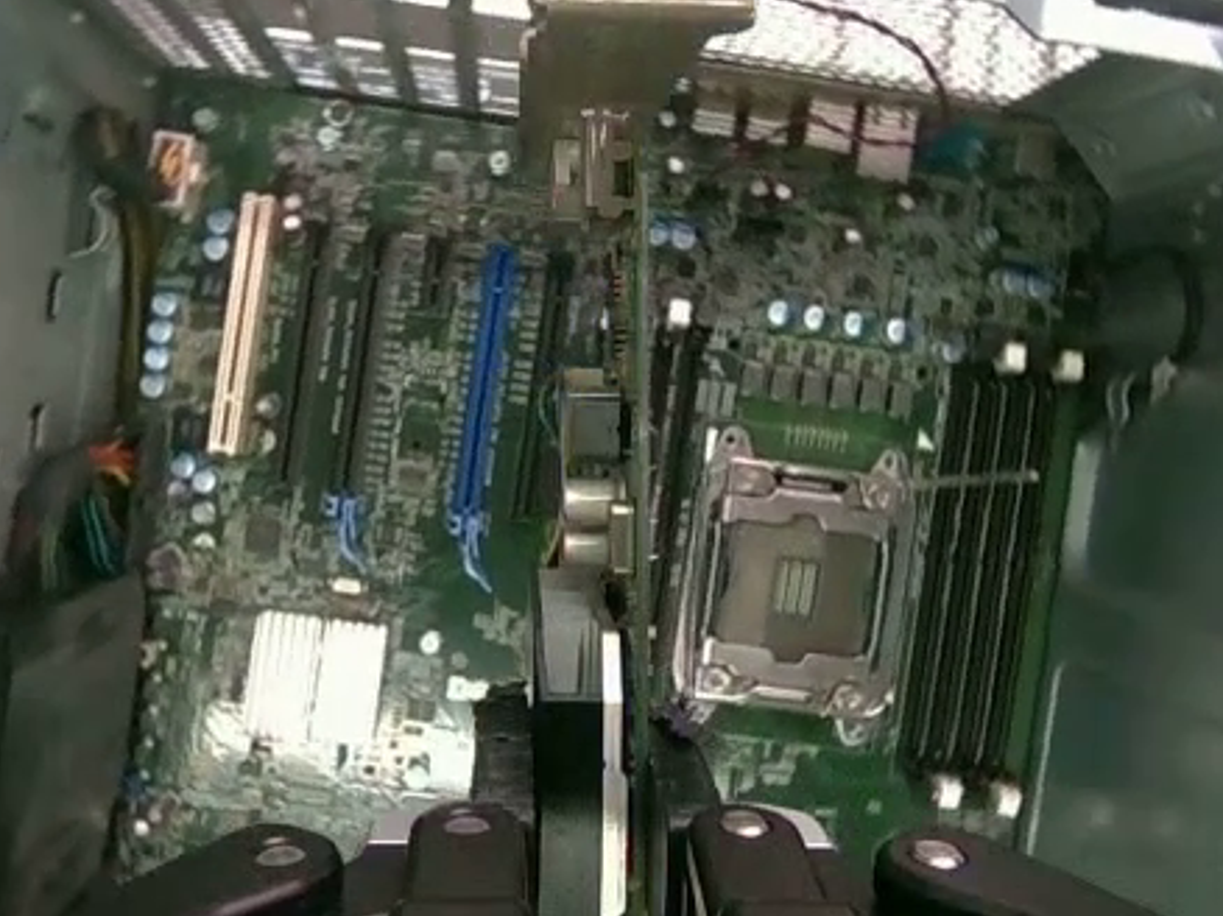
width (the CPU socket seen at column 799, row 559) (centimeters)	7.7
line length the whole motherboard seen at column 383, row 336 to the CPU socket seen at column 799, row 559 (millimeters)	160
